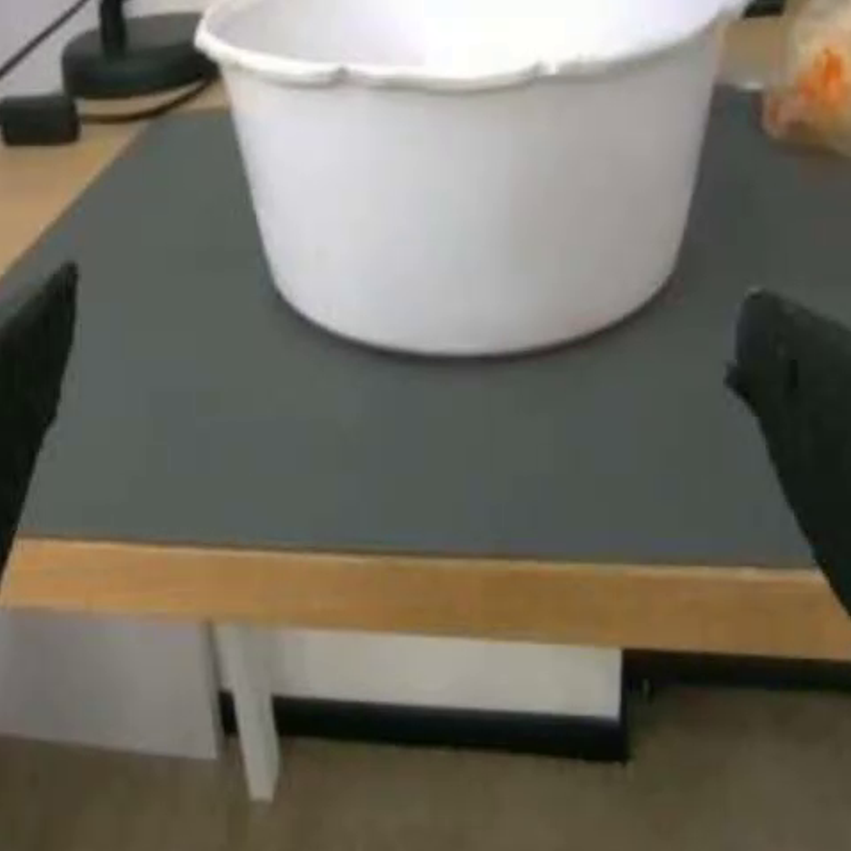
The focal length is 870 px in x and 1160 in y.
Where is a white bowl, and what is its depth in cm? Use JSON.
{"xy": [472, 114], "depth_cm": 27.9}
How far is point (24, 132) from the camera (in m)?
0.608
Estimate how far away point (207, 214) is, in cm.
47.1
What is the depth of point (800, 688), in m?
1.175
